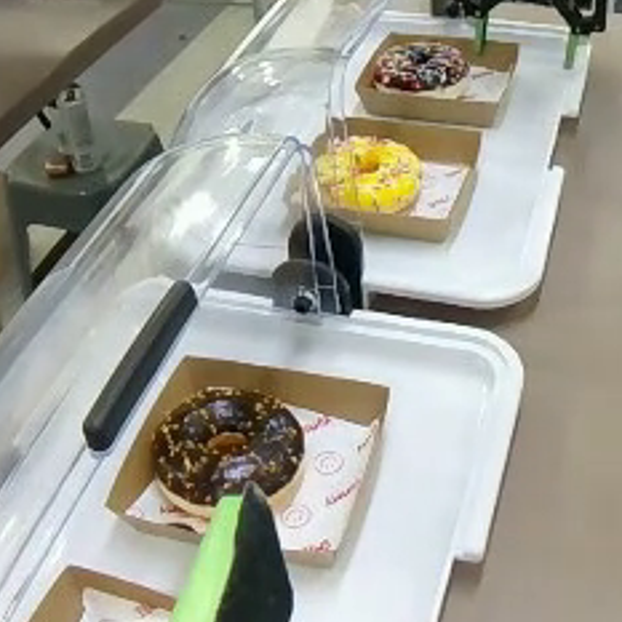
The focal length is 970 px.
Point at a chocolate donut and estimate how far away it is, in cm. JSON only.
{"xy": [412, 68], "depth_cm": 93.8}
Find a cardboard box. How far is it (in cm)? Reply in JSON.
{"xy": [500, 60], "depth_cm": 99.2}
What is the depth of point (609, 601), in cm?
50.9
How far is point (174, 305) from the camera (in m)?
0.41
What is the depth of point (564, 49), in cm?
101.5
